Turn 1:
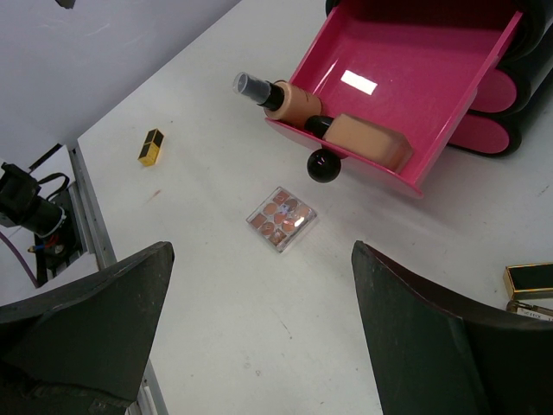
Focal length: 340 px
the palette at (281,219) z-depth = 0.43 m.
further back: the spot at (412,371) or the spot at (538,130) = The spot at (538,130).
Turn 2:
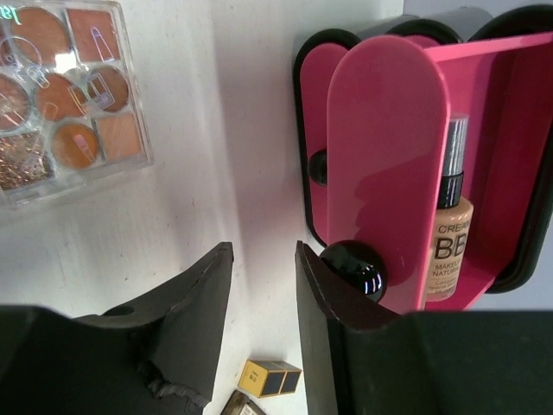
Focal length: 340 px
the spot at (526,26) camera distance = 0.18 m.
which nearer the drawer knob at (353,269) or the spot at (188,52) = The drawer knob at (353,269).
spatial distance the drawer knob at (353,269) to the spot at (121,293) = 0.12 m.
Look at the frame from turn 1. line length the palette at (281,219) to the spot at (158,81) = 0.59 m.
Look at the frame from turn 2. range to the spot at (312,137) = 0.28 m.
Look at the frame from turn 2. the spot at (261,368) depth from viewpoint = 0.28 m.
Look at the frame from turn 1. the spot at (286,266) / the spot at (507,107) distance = 0.27 m.
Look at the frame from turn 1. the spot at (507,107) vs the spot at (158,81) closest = The spot at (507,107).
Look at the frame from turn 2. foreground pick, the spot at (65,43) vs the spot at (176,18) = The spot at (65,43).
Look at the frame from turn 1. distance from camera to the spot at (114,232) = 0.57 m.
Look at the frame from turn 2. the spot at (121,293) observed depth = 0.18 m.
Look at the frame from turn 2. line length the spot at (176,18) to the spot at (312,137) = 0.14 m.
